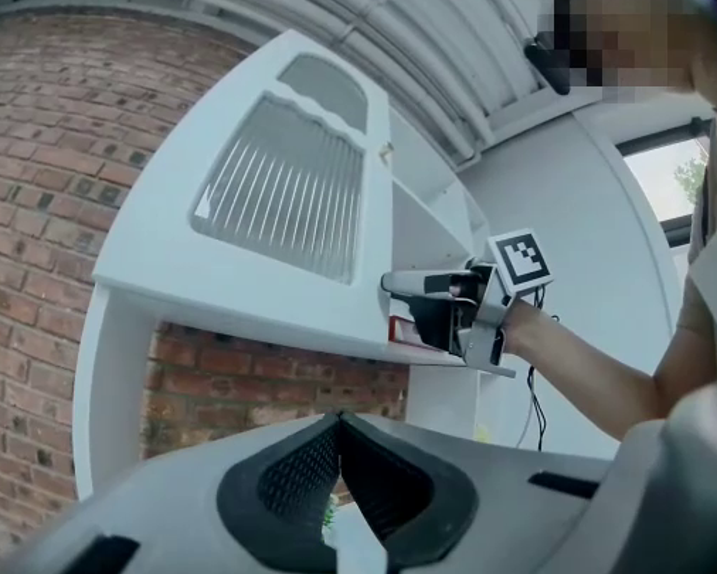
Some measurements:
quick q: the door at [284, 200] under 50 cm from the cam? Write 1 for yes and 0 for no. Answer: 1
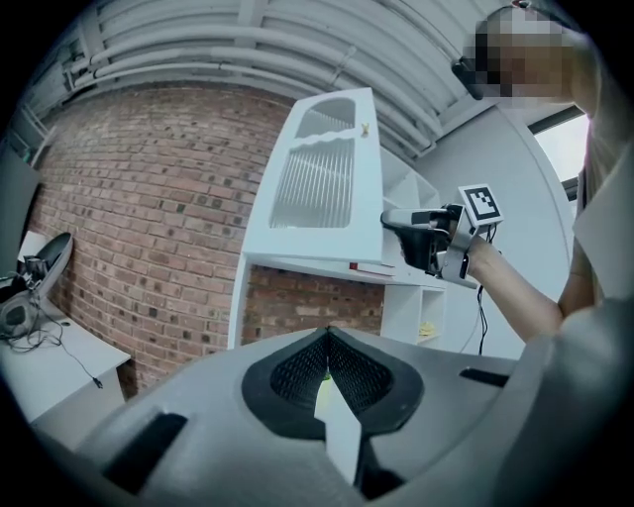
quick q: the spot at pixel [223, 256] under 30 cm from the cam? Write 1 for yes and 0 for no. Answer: 0
